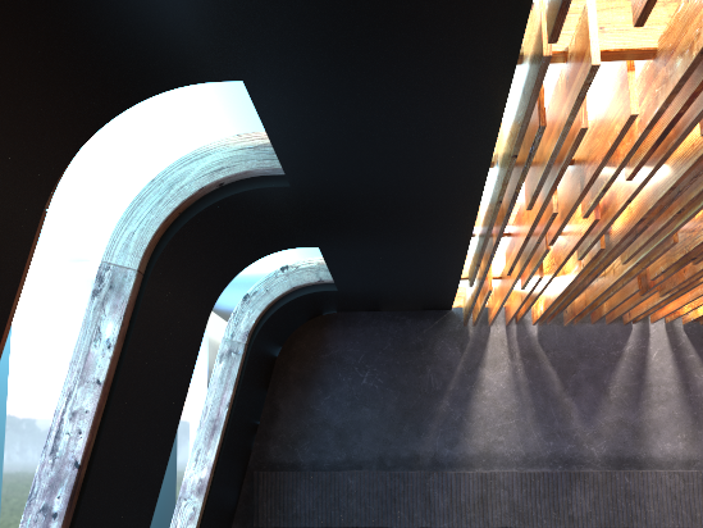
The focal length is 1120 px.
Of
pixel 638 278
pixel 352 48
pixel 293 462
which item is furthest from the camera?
pixel 293 462

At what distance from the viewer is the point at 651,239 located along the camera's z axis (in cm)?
584

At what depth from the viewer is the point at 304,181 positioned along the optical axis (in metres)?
4.98

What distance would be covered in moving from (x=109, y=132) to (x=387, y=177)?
1.86 m

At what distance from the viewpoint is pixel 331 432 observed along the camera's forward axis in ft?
31.8

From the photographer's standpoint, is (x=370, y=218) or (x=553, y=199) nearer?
(x=553, y=199)

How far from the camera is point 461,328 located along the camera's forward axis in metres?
9.78

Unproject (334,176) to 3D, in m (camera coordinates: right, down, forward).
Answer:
(-0.07, -0.38, 4.89)

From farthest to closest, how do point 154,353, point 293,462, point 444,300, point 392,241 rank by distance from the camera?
point 293,462, point 444,300, point 392,241, point 154,353

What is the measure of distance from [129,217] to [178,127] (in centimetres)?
111

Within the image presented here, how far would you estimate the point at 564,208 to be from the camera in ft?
17.4

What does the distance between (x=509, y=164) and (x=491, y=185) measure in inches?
35.4

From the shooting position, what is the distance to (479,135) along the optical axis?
14.1ft

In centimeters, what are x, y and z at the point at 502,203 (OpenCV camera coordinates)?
(71, -29, 535)

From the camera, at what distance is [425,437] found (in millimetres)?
9640

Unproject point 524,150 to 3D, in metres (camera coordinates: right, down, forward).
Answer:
(0.66, -0.43, 4.29)

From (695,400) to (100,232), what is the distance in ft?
16.5

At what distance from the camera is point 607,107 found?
4.07 m

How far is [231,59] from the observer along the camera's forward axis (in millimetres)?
3407

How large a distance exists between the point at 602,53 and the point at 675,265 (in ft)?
11.4

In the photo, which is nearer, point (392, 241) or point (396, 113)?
point (396, 113)

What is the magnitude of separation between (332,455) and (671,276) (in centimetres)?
371

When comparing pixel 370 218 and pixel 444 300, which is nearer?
pixel 370 218
